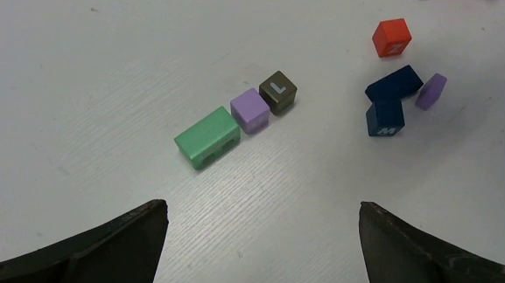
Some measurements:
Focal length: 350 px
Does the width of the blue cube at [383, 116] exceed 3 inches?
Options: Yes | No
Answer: No
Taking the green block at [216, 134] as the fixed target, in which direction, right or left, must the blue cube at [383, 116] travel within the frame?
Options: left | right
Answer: left
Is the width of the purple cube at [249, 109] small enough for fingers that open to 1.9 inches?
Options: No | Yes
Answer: Yes
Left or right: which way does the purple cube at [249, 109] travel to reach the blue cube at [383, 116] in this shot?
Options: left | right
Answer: right
